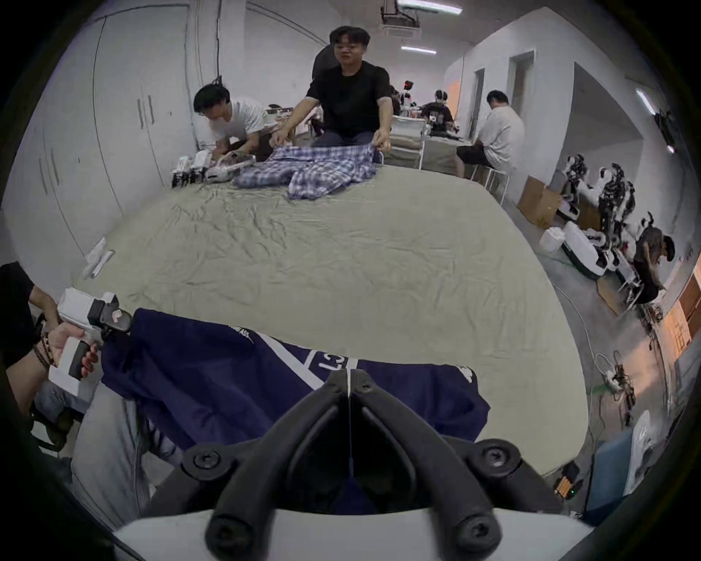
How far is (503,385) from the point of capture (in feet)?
0.776

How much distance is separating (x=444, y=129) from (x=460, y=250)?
11.843 feet

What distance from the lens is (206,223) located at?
0.545 metres

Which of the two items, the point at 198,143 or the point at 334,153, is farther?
the point at 198,143

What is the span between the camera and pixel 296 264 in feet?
1.353

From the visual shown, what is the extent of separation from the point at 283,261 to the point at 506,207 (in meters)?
2.620

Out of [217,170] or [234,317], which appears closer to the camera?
[234,317]

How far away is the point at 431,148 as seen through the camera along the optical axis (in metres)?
1.996

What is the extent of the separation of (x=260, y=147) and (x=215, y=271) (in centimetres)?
129.6

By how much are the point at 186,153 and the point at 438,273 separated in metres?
2.255

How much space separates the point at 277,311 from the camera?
334 millimetres

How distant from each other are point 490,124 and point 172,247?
2.218 metres

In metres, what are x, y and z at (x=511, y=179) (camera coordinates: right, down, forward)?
(2.161, -1.370, 2.014)

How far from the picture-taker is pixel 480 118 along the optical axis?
2.759 meters

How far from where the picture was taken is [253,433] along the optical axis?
18.5 cm

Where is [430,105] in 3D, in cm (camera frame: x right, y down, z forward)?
(131.9, -291.1, 244.7)

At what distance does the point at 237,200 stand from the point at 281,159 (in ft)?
1.151

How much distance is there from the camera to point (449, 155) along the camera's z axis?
1.957 m

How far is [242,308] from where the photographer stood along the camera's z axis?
13.21 inches

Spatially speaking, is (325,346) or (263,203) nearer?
(325,346)

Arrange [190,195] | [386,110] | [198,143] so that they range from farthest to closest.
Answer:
[198,143] → [386,110] → [190,195]

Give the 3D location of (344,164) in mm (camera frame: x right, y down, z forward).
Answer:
(-25, -483, 777)

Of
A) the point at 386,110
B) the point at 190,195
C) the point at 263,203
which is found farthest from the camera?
the point at 386,110
